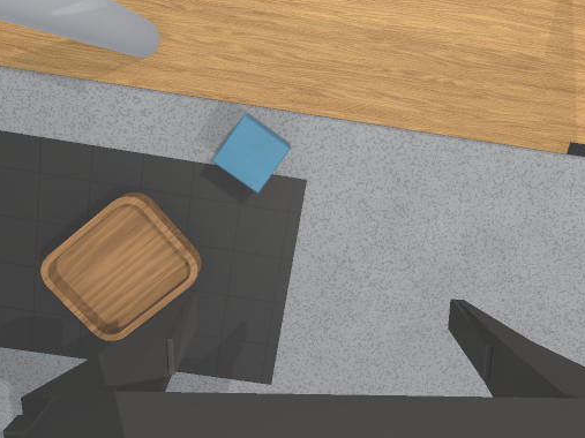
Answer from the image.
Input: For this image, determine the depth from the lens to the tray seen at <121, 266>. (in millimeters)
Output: 437 mm.
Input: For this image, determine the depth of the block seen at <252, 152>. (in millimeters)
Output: 373 mm.
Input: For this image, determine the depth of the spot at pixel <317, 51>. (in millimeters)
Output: 1175 mm.
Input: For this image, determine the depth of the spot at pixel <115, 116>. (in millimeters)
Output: 410 mm.
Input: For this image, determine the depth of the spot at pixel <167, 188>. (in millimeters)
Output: 423 mm.
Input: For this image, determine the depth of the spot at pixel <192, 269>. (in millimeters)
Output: 422 mm.
